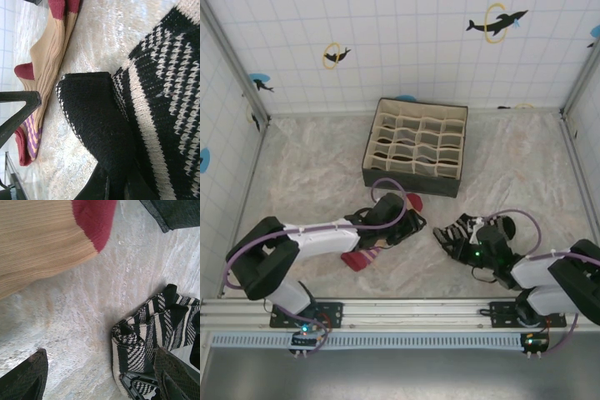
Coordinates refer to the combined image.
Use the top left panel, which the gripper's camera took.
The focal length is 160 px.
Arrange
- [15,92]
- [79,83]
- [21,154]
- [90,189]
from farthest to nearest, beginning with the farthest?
[21,154] → [15,92] → [79,83] → [90,189]

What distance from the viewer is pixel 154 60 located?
3.10 inches

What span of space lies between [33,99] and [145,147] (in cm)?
12.9

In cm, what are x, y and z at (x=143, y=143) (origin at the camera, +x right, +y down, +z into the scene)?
(2.3, 2.3, 8.4)

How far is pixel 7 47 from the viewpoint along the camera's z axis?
2.268 feet

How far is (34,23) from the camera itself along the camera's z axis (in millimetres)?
333

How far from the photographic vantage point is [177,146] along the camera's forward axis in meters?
0.069

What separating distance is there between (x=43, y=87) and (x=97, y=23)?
0.130m

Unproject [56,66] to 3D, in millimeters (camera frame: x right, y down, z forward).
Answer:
(-51, -40, 196)

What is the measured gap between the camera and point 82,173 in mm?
67

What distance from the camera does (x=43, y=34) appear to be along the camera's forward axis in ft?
0.760

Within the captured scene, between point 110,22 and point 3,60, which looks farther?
point 3,60

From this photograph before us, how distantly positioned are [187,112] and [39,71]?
8.70 inches

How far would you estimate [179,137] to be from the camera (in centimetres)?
6.8

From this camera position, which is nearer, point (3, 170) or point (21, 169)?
point (21, 169)

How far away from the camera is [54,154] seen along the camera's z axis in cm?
21.6

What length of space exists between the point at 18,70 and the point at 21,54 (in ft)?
0.728
